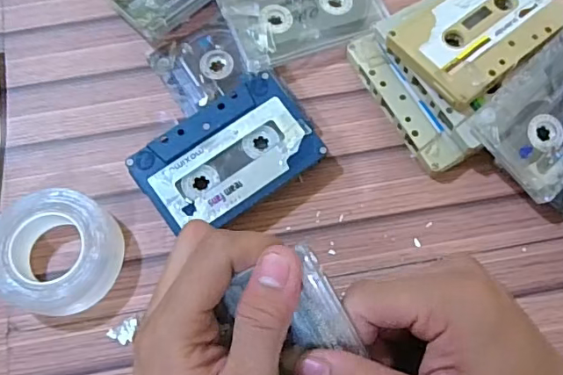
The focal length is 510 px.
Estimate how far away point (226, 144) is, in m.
0.29
